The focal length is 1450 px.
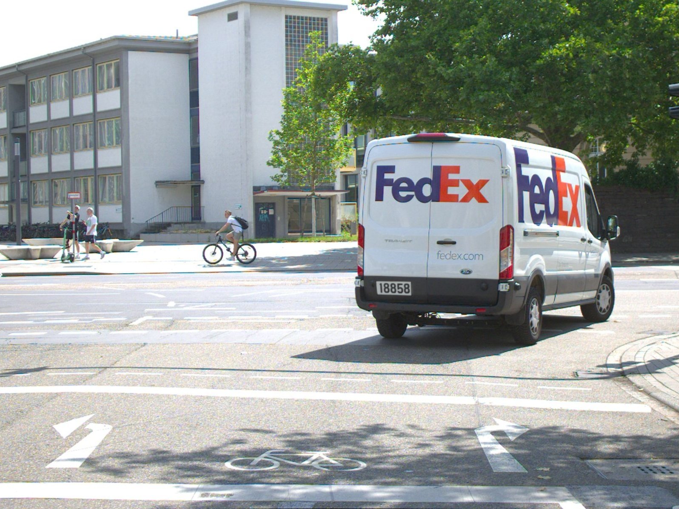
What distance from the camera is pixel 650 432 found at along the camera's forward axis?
10.8 meters

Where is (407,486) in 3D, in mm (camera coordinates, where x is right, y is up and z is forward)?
(394, -1345, 8482)

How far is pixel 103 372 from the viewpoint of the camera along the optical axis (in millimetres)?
14832

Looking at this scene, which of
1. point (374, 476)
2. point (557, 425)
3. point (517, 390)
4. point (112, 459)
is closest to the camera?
point (374, 476)

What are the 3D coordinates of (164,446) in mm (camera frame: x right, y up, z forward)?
(-1186, -1299, 9869)

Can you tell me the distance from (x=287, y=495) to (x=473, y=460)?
1763 mm

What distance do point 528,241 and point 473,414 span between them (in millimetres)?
5597

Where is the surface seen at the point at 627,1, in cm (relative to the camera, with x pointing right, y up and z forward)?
(948, 828, 4780)

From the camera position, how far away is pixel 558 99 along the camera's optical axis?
43663mm

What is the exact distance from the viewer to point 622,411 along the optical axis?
476 inches

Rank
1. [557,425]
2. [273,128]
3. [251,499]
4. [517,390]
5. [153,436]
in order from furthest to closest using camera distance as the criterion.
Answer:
[273,128] → [517,390] → [557,425] → [153,436] → [251,499]

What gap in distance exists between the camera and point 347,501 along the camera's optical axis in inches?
317

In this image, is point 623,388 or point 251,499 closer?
point 251,499

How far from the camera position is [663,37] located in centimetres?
4481

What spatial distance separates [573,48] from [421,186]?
27.7 metres

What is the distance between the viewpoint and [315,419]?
36.9 feet

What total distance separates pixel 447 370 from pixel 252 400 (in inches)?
132

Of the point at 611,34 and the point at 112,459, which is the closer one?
the point at 112,459

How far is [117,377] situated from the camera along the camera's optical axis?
14.2 metres

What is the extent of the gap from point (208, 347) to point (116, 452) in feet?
26.0

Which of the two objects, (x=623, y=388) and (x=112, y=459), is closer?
(x=112, y=459)

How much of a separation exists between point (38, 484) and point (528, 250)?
941 centimetres

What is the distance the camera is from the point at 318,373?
581 inches
